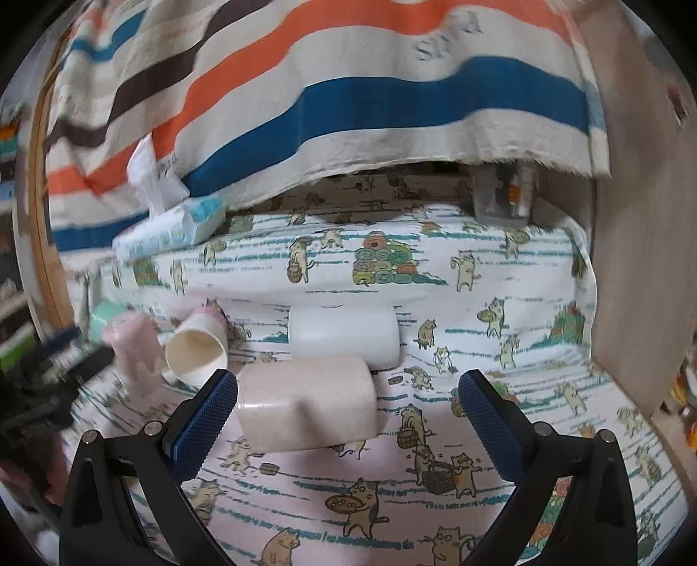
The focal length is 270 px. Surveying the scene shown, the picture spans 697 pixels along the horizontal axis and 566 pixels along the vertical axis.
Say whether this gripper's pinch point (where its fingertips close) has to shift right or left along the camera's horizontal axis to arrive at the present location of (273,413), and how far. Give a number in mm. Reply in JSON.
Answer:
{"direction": "left", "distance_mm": 55}

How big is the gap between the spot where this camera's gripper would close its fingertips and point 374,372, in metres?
0.176

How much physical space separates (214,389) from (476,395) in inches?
3.90

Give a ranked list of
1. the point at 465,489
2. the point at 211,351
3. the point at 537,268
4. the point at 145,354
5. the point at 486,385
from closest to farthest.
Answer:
the point at 486,385 → the point at 465,489 → the point at 145,354 → the point at 537,268 → the point at 211,351

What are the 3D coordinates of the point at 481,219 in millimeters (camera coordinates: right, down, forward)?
(166, -94, 297)

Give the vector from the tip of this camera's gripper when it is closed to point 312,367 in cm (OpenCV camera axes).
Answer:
(-2.9, 2.1, 7.4)

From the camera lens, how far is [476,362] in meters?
0.316

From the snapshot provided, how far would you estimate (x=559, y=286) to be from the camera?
0.940 feet

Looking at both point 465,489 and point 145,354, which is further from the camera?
point 145,354

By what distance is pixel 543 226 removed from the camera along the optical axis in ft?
0.916

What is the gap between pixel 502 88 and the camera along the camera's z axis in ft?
0.555

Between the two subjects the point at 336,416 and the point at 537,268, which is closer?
the point at 336,416

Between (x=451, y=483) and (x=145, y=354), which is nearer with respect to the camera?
(x=451, y=483)

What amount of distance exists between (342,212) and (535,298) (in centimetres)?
30.4

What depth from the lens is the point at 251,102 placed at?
28.3 cm

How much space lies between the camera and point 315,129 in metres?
0.244

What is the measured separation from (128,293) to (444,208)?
1.899 ft

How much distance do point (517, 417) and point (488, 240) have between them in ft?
0.864

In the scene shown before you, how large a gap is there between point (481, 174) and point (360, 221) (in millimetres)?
175

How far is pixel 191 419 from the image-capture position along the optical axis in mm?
69

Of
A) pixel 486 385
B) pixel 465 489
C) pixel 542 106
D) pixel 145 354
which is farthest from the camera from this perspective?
pixel 145 354

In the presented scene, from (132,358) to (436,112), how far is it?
0.479 m

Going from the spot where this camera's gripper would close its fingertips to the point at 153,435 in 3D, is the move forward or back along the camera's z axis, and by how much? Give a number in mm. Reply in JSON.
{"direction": "back", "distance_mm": 72}

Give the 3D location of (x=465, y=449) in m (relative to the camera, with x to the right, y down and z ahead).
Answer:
(0.098, 0.130, 0.181)

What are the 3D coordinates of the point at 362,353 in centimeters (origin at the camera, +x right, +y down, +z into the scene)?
(1.4, 6.0, 26.5)

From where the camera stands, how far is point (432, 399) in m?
0.244

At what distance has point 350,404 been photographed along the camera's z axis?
178 millimetres
